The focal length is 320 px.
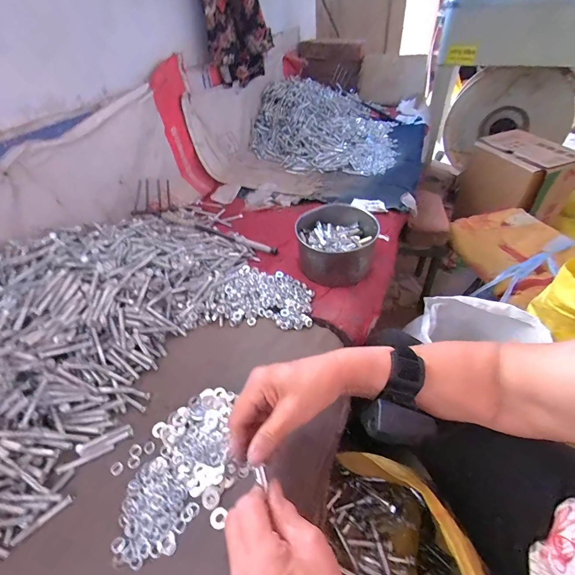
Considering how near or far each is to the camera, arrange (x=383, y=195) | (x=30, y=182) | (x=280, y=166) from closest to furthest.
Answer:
1. (x=30, y=182)
2. (x=383, y=195)
3. (x=280, y=166)

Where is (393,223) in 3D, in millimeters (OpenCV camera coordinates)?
(227, -137, 675)

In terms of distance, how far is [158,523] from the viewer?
305 mm

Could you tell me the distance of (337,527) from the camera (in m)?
0.403

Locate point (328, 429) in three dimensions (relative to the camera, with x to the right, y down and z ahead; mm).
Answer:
(50, 171, 379)

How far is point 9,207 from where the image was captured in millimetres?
491

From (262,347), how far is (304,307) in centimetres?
9.5

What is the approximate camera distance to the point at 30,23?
482 mm

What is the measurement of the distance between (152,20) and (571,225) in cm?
148.9

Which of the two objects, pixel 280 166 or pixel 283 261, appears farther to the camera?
pixel 280 166

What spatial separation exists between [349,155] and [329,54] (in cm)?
51.8

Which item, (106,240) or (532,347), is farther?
(106,240)

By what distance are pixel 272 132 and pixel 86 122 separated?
588mm

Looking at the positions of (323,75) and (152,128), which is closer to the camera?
(152,128)

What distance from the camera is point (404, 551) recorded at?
15.29 inches

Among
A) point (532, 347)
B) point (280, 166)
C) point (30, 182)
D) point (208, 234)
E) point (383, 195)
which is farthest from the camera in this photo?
point (280, 166)

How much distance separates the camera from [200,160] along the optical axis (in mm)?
845

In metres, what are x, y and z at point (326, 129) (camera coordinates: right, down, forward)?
(0.127, -0.513, 1.027)

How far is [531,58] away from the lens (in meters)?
1.150

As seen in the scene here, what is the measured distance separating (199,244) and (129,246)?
5.15 inches

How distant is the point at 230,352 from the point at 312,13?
1484 millimetres

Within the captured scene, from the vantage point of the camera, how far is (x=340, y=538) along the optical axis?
39.5cm

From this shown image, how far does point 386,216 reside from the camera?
0.676 meters
